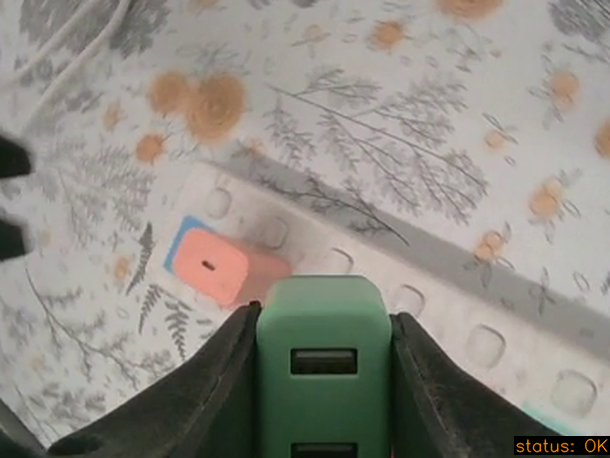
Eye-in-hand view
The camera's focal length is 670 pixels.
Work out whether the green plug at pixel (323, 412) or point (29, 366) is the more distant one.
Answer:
Point (29, 366).
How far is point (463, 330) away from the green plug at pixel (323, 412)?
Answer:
Around 0.190 metres.
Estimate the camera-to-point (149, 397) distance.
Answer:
Around 0.093 metres.
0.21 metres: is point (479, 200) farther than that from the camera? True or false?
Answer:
True.
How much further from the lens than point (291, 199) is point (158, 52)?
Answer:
Around 0.072 metres.
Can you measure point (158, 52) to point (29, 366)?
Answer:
Around 0.236 metres.
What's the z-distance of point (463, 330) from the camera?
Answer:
Around 0.301 metres.
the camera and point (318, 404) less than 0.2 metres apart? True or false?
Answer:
True.
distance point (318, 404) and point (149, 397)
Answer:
Around 0.040 metres.
